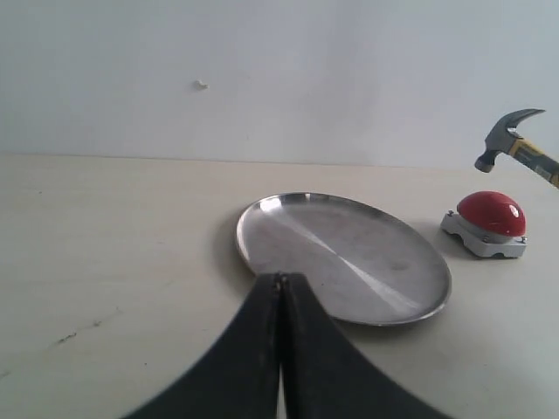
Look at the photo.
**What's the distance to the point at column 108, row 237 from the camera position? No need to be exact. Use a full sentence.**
Judging by eye, the point at column 108, row 237 is 19 inches from the camera.

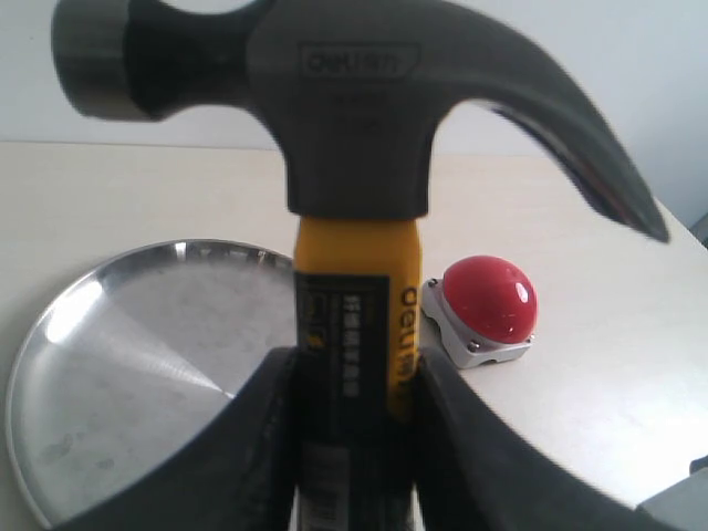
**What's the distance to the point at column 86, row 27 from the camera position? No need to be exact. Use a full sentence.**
Judging by eye, the point at column 86, row 27 is 3 inches from the camera.

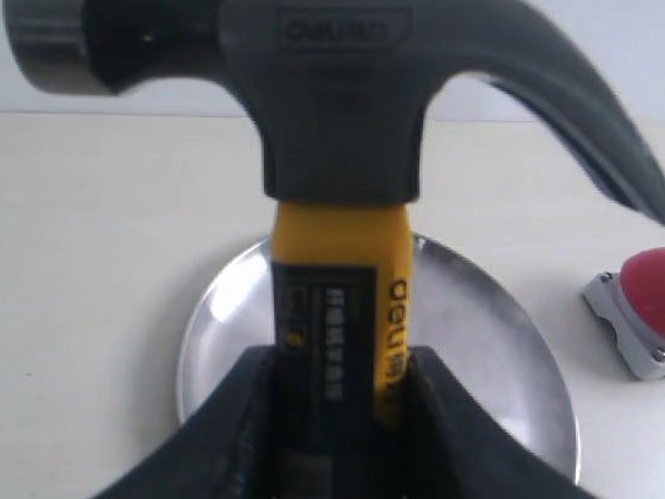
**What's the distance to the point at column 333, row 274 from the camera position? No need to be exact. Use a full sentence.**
Judging by eye, the point at column 333, row 274 is 4 inches from the camera.

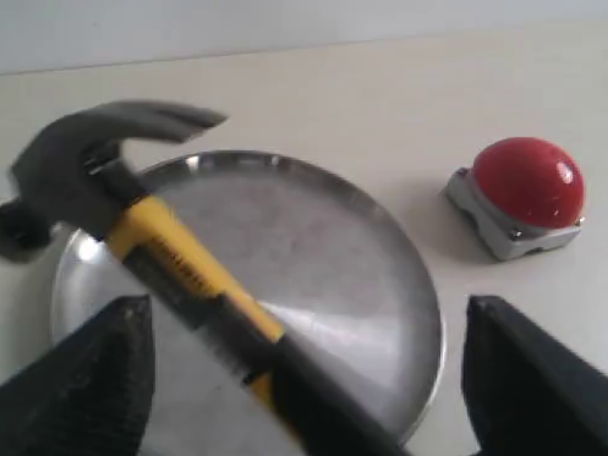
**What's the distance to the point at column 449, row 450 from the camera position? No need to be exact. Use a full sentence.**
Judging by eye, the point at column 449, row 450 is 15 inches from the camera.

